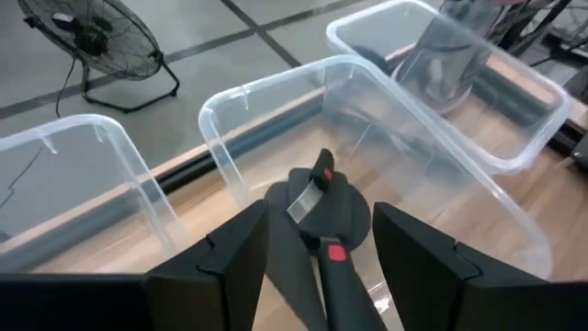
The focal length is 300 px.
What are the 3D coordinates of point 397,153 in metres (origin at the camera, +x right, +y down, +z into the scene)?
(0.125, -0.019, 0.367)

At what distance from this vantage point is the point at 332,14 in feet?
7.417

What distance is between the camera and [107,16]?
1.164 meters

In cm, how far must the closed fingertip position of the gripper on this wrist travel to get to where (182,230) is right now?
13.0

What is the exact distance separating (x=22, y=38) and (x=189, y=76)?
977 millimetres

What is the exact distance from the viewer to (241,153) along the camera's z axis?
422 millimetres

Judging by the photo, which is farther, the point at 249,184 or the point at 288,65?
the point at 288,65

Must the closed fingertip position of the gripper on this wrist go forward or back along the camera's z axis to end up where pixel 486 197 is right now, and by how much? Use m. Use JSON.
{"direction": "forward", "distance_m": 0.137}

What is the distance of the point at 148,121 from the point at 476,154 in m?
1.512

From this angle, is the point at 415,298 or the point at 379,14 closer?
the point at 415,298

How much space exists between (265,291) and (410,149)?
0.740 ft

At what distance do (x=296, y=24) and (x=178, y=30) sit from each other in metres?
0.799

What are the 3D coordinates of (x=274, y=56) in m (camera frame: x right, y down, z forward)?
(-0.141, -0.710, 1.880)

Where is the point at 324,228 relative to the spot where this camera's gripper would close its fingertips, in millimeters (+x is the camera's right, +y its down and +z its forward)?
(19, 43, 201)

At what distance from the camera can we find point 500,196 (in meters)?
0.238

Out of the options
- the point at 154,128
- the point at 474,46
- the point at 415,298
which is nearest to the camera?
the point at 415,298

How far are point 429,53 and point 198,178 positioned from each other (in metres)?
0.382

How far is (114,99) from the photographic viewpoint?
1522 millimetres

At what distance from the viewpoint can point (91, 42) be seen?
4.084ft

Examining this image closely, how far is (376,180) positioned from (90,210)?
363mm

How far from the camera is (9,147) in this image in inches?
8.29

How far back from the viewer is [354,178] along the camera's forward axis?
43.0cm

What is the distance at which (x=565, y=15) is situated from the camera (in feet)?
6.236

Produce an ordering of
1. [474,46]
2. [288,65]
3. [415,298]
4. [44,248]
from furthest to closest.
[288,65] > [474,46] > [44,248] > [415,298]

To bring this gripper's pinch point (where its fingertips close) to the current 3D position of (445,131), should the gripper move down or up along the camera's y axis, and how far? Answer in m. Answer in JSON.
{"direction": "up", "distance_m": 0.054}

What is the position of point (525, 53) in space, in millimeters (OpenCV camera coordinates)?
(1461, -734, 1878)
